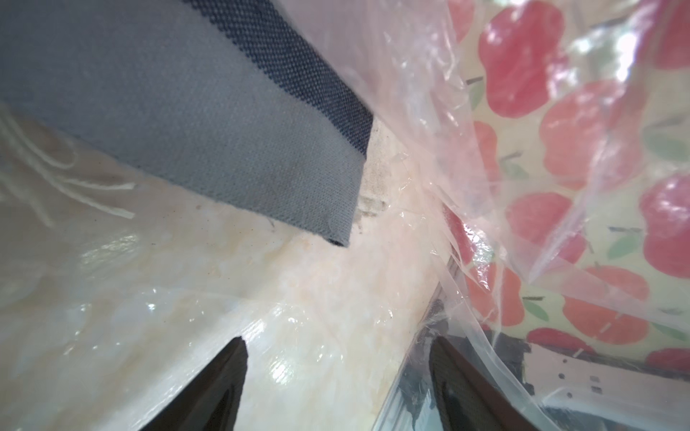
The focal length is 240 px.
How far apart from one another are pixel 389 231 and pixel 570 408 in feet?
0.961

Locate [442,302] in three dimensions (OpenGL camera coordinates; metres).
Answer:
(0.214, -0.179, -0.512)

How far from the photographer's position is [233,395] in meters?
0.083

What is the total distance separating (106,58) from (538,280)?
0.760 meters

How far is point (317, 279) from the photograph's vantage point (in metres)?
0.250

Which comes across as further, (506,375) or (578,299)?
(578,299)

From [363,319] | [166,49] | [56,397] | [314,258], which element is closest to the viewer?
[166,49]

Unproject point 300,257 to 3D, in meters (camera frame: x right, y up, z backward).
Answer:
(-0.040, -0.042, -0.237)

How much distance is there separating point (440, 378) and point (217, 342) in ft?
0.503

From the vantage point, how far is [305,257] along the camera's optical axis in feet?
0.793

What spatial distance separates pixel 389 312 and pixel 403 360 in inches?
3.13

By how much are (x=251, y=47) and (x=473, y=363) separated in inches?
17.37

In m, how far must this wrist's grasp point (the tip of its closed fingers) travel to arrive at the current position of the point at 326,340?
0.173

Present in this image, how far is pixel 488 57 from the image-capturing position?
0.485 meters

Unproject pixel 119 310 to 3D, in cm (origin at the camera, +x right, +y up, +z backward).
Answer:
(-12.5, -5.2, -13.5)

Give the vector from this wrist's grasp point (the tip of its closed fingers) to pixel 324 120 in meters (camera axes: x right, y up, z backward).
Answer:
(-0.009, 0.095, -0.031)

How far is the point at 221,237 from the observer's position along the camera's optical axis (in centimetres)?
18.2

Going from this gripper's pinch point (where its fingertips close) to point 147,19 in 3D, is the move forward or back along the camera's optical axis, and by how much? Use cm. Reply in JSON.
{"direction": "back", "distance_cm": 2.1}

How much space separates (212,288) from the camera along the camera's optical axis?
0.569 ft

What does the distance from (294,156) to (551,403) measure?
41.8cm

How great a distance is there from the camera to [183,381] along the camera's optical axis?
0.155 m

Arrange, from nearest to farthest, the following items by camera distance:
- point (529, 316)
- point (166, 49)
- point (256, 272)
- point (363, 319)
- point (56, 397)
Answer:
point (166, 49) → point (56, 397) → point (256, 272) → point (363, 319) → point (529, 316)

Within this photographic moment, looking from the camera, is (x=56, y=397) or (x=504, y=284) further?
(x=504, y=284)

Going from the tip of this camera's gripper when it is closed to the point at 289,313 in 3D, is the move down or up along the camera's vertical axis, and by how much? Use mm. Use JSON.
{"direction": "down", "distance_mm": 36}

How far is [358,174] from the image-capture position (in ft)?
0.467

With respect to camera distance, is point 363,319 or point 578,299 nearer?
point 363,319

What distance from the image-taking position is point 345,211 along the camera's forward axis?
0.129 metres
